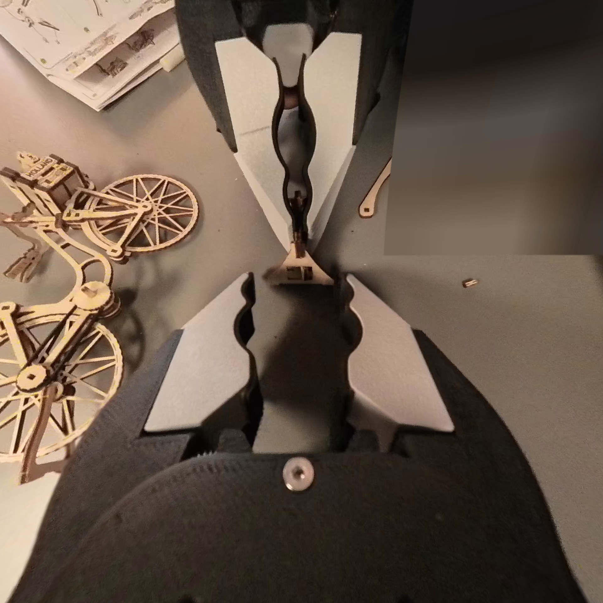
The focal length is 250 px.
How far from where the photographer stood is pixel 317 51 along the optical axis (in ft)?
0.360

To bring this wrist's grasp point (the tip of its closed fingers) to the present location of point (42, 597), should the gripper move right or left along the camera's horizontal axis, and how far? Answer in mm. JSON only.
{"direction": "left", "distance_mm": 40}

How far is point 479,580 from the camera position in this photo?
3.8cm

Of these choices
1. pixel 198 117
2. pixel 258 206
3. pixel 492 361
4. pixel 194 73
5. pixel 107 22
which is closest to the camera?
pixel 194 73

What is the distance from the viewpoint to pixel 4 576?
124 millimetres

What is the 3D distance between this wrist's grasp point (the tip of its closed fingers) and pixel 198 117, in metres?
0.171

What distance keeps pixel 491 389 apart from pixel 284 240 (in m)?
0.136

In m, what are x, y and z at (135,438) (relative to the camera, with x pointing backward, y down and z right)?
(-0.060, 0.032, -0.039)

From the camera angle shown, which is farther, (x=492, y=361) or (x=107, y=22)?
(x=107, y=22)

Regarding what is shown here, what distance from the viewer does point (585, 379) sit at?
0.418ft

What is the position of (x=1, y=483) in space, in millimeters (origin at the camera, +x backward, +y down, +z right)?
(-137, 98, -162)

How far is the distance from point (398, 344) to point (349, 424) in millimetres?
67

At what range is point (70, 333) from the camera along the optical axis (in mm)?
128

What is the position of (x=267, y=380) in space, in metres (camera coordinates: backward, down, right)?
(-0.142, 0.044, -0.019)

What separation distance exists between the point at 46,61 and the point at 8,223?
206 millimetres

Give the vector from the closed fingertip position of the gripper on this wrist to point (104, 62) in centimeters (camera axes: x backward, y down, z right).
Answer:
(-7.5, -19.9, -17.7)

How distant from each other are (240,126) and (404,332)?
0.388ft

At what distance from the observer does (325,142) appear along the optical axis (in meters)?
0.124

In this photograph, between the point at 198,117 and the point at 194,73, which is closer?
the point at 194,73

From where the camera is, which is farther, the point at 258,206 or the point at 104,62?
the point at 104,62

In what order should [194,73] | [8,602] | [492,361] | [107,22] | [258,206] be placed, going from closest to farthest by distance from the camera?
[8,602], [194,73], [492,361], [258,206], [107,22]

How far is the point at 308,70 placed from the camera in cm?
11.2

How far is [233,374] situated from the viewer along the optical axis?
7.5 centimetres

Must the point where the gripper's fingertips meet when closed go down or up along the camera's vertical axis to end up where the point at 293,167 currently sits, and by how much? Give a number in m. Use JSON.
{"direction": "up", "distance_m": 0.083}

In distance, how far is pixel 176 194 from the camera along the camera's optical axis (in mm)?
181

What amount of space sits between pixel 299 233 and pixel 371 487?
12.1 centimetres

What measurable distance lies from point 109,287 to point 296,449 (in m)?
0.131
